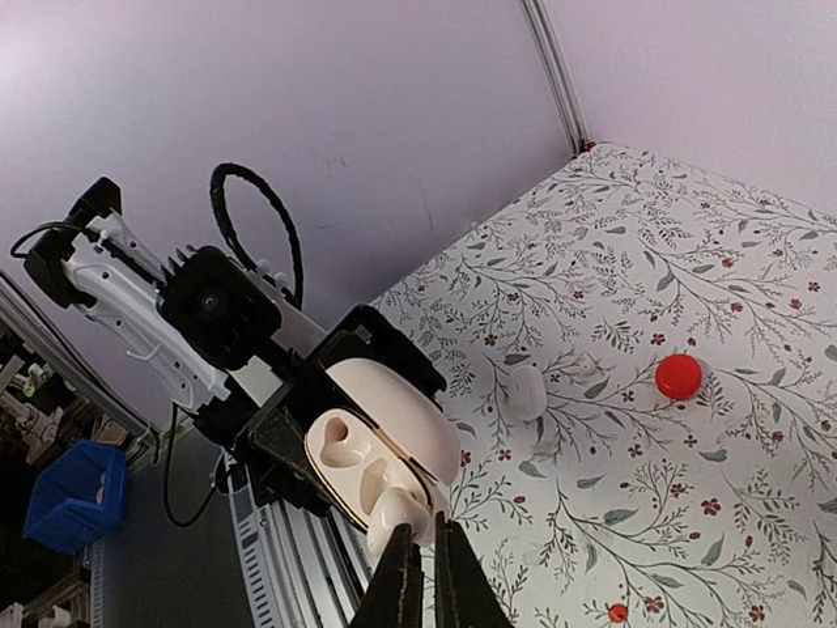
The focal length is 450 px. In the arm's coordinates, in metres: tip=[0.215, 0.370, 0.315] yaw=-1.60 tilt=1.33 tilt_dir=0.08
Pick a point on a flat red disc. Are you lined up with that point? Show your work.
Flat red disc: at (679, 377)
Where the gripper would land if it went straight down: below the picture
Error right in the picture: about 0.145 m
Error up in the picture: about 0.211 m
Picture right, in the arm's axes = (cos(yaw), sin(yaw)) = (cos(-1.60), sin(-1.60)) = (-0.029, -1.000)
Picture up, in the arm's axes = (-sin(yaw), cos(yaw)) = (1.000, -0.029)
Move = error right * picture right + error up * picture up = 0.145 * (-0.029, -1.000) + 0.211 * (1.000, -0.029) = (0.207, -0.151) m
Goal = tip + move = (0.215, 0.370) + (0.207, -0.151) = (0.422, 0.219) m
Distance to move = sqrt(0.207^2 + (-0.151)^2) = 0.256 m
Lined up (within 0.02 m)? 0.256 >= 0.02, so no
